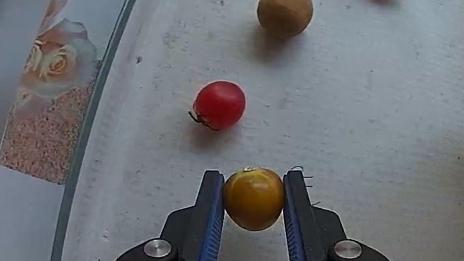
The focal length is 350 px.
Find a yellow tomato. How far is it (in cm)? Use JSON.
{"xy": [255, 196], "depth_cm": 11.4}
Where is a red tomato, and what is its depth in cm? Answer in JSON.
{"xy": [220, 103], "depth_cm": 14.0}
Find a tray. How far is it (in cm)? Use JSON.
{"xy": [392, 108], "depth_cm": 16.3}
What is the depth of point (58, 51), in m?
0.16
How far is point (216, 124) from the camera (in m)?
0.14
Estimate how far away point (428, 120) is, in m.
0.16
